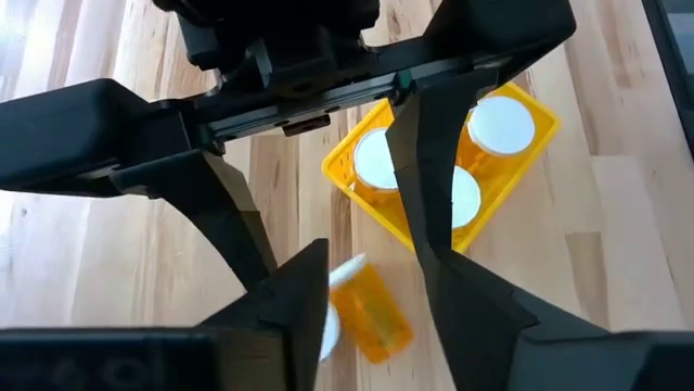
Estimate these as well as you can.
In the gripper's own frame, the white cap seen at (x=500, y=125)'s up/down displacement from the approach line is 0.02 m up.
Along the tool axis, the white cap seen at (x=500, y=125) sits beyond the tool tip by 0.16 m.
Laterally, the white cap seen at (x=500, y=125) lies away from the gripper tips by 0.10 m right.
